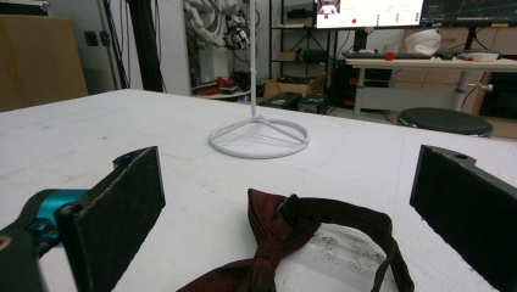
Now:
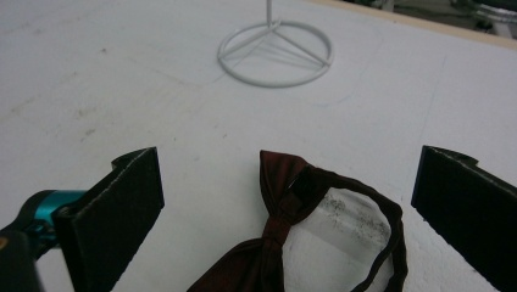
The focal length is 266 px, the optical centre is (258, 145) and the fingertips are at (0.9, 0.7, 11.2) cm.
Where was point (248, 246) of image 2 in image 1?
[237, 265]
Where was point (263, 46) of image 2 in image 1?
[249, 134]
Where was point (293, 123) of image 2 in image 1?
[278, 181]
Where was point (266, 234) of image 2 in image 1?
[256, 254]
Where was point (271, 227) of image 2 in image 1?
[261, 248]
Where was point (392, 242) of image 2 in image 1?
[388, 252]
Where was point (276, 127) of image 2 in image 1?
[262, 184]
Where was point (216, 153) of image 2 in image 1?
[203, 204]
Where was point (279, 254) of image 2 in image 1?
[272, 276]
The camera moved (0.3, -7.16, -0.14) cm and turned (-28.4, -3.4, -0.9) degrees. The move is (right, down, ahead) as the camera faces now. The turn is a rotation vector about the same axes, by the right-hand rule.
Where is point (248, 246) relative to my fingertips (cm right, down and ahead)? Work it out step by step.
Match in image 1: (237, 265)
Lens distortion: small
Without the rotation = (237, 265) rotated by (28.4, 3.4, 0.9) degrees = (254, 126)
Parallax in y = 126 − 246 = -120 px
Pixels from centre = 126 − 145 = -19 px
Depth = (focal length × move down − pixels from centre × move ahead) ÷ parallax = (266 × (-7.16) − (-19) × (-0.14)) ÷ (-120) = (-1904.56 − 2.66) ÷ (-120) = -1907.22 ÷ (-120) = 15.9 cm
Right of the camera = (x − centre x) × depth ÷ focal length = (248 − 258) × 15.9 ÷ 266 = -0.6 cm
Down from the camera = (y − centre y) × depth ÷ focal length = (246 − 145) × 15.9 ÷ 266 = 6.0 cm
Offset = (right, down, depth) − fingertips = (-0.6, 6.0, 15.9) − (0.9, 0.7, 11.2) = (-1.5, 5.3, 4.7) cm
Between the fingers? no
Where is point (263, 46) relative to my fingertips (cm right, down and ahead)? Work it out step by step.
Match in image 1: (249, 134)
Lens distortion: small
Without the rotation = (249, 134) rotated by (28.4, 3.4, 0.9) degrees = (266, -13)
Parallax in y = -13 − 46 = -59 px
Pixels from centre = -13 − 145 = -158 px
Depth = (focal length × move down − pixels from centre × move ahead) ÷ parallax = (266 × (-7.16) − (-158) × (-0.14)) ÷ (-59) = (-1904.56 − 22.12) ÷ (-59) = -1926.68 ÷ (-59) = 32.7 cm
Right of the camera = (x − centre x) × depth ÷ focal length = (263 − 258) × 32.7 ÷ 266 = 0.6 cm
Down from the camera = (y − centre y) × depth ÷ focal length = (46 − 145) × 32.7 ÷ 266 = -12.2 cm
Offset = (right, down, depth) − fingertips = (0.6, -12.2, 32.7) − (0.9, 0.7, 11.2) = (-0.3, -12.9, 21.5) cm
Between the fingers? no
